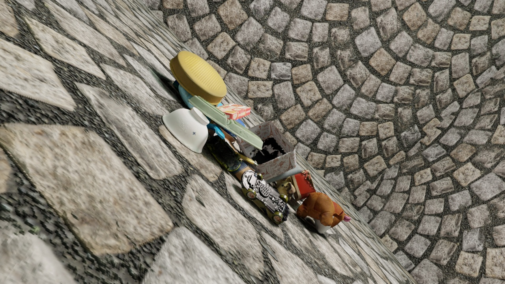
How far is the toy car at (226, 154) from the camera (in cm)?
89.1
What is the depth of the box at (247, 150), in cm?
109.8
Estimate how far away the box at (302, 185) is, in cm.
123.5
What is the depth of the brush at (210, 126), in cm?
91.5
